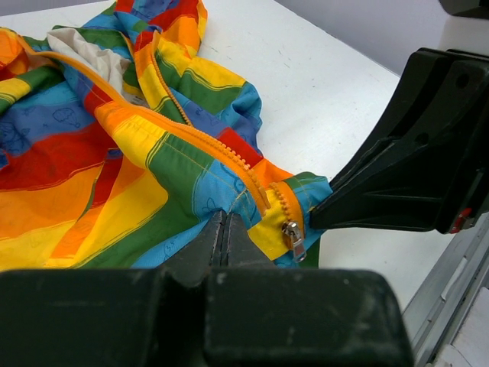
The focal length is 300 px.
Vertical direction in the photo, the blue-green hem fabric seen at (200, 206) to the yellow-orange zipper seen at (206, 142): up.
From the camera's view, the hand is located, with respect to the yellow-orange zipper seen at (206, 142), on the right.
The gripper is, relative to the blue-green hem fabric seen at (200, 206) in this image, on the right.
